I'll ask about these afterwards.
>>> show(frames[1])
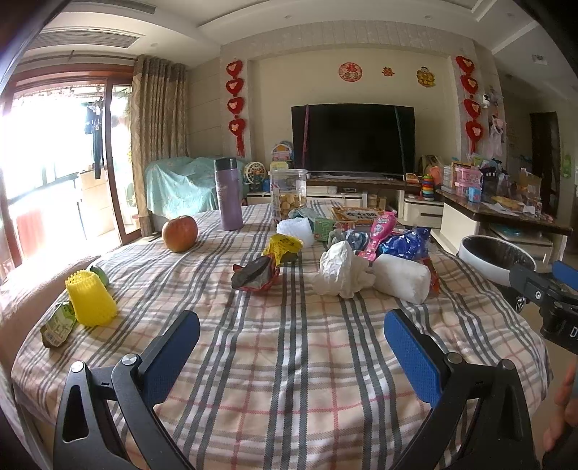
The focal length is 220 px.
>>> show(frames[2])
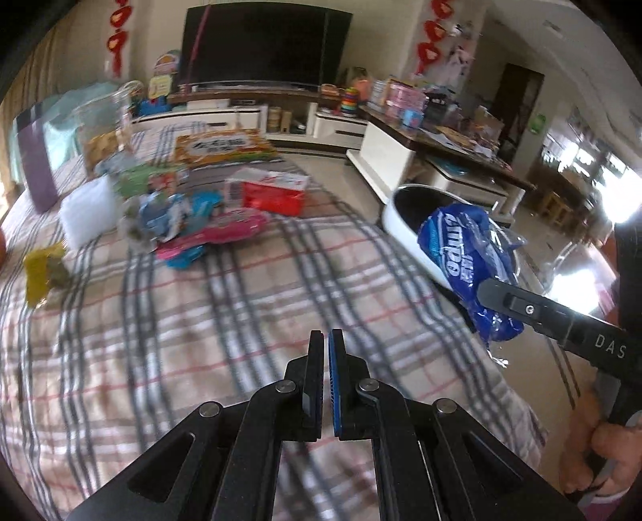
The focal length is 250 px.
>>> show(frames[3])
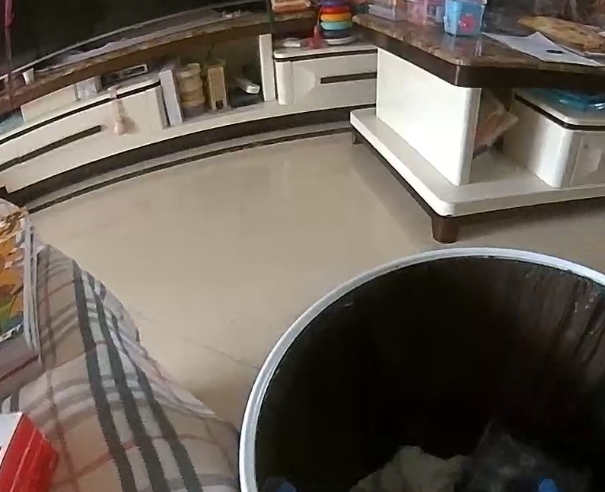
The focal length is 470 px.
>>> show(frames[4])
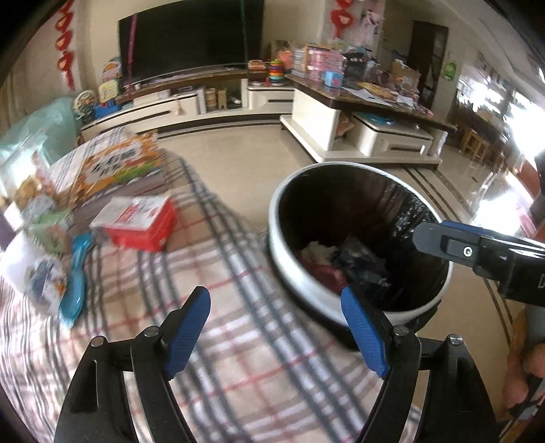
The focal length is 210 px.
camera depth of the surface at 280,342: 13.3 cm
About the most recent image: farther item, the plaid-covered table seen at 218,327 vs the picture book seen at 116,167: the picture book
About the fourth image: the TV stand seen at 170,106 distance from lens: 126.7 cm
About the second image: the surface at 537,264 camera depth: 138.1 cm
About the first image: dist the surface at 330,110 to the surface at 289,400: 222.3 cm
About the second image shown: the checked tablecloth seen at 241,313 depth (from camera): 17.5 cm
